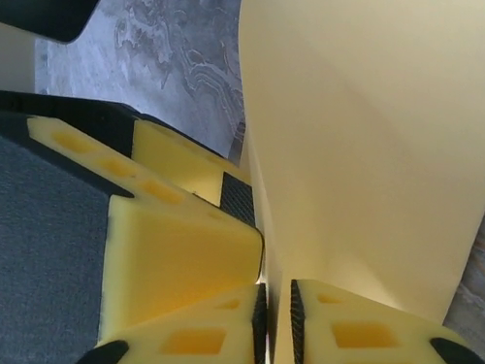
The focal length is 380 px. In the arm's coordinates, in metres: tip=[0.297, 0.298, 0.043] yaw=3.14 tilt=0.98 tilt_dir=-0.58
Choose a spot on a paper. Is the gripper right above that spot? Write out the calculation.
Paper: pixel (386, 82)
Spot straight below the gripper: (348, 278)
Gap right in the image ≈ 0.016 m
Gap up in the image ≈ 0.054 m
Image right, in the arm's axes = (cos(yaw), sin(yaw)) = (cos(3.14), sin(3.14)) = (-1.000, 0.002)
Image up, in the arm's axes = (-sin(yaw), cos(yaw)) = (-0.002, -1.000)
Move = gap right * image right + gap up * image up = 0.016 * (-1.000, 0.002) + 0.054 * (-0.002, -1.000) = (-0.016, -0.054) m
New position = tip + move = (0.297, 0.298) + (-0.016, -0.054) = (0.281, 0.244) m
Length of the move = sqrt((-0.016)^2 + (-0.054)^2) = 0.056 m
Lined up (within 0.02 m)? 0.056 >= 0.02, so no
